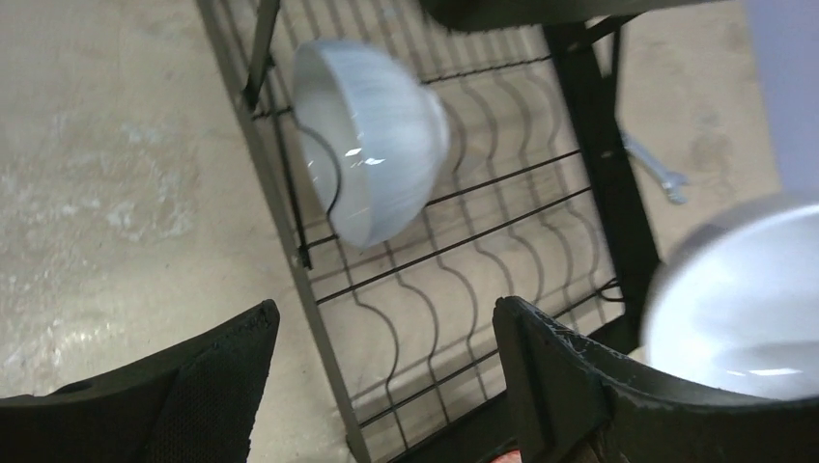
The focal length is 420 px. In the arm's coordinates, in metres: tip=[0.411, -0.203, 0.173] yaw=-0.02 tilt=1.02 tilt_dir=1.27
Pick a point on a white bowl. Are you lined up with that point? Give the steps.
White bowl: at (374, 135)
Spot straight below the gripper: (313, 296)
Gap right in the picture ≈ 0.002 m
Gap up in the picture ≈ 0.075 m
Picture right, in the arm's axes = (cos(yaw), sin(yaw)) = (cos(-0.02), sin(-0.02)) = (1.000, -0.020)
Picture up, in the arm's axes = (-sin(yaw), cos(yaw)) = (0.020, 1.000)
Move = gap right * picture right + gap up * picture up = 0.002 * (1.000, -0.020) + 0.075 * (0.020, 1.000) = (0.004, 0.075) m
New position = tip + move = (0.411, -0.203) + (0.004, 0.075) = (0.415, -0.128) m
Distance to move = sqrt(0.004^2 + 0.075^2) = 0.075 m
Lined up (within 0.02 m)? 0.075 >= 0.02, so no
